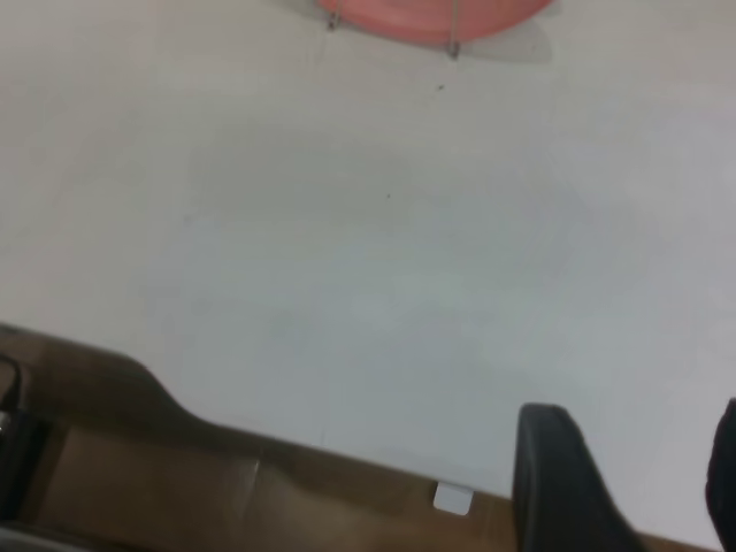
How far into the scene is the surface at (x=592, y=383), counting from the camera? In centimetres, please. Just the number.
41.3

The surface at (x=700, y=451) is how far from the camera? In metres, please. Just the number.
0.404

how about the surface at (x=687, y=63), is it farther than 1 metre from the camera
Nope

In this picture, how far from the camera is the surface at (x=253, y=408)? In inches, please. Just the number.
15.7

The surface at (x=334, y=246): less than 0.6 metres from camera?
Yep

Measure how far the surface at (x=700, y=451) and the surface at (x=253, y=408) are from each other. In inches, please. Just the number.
10.1

